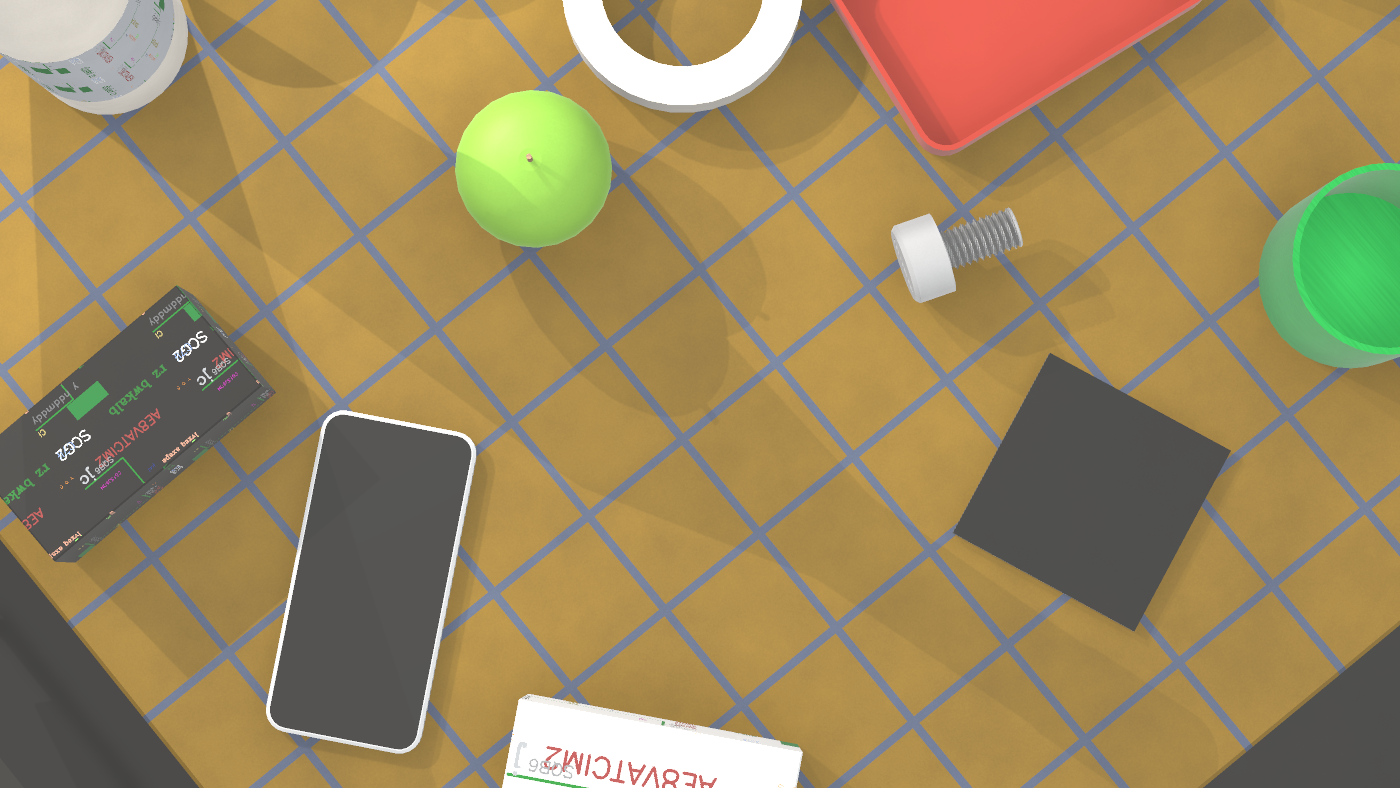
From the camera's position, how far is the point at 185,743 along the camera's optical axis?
1516 millimetres

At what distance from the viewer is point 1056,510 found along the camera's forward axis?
151.9 centimetres

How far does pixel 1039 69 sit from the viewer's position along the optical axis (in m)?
1.532

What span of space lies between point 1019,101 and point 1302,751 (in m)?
0.786

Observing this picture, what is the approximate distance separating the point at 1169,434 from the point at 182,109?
19.18 inches

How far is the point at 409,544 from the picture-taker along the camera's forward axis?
4.966 ft

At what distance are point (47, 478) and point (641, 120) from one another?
12.63 inches

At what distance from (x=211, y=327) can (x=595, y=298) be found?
0.592ft

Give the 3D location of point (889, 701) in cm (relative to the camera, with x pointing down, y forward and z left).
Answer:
(14.3, 151.7, -8.8)

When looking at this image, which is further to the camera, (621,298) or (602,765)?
(621,298)

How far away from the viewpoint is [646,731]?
1435 millimetres

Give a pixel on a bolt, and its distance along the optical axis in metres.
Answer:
(948,249), 1.505 metres

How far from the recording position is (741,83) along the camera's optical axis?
1511 mm

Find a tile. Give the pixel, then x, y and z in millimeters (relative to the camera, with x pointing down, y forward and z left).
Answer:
(1091,492), at (46, 1519, -182)

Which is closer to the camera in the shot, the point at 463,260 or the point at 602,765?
the point at 602,765

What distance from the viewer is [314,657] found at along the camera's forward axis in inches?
59.46

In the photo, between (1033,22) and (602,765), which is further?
(1033,22)

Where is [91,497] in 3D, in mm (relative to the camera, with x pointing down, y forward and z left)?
(47, 1472, 275)

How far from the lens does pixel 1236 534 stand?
1522 mm
